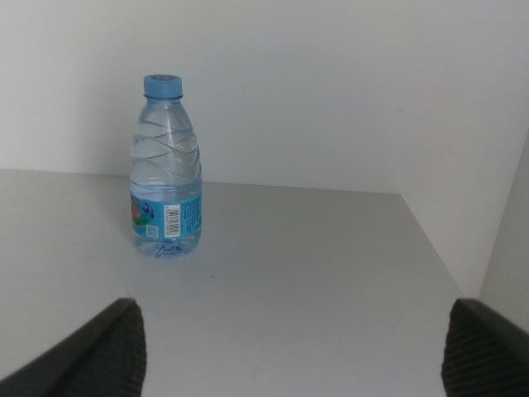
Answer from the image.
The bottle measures 63 mm across.
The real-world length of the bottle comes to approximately 171 mm.
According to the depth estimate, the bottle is 458 mm from the camera.
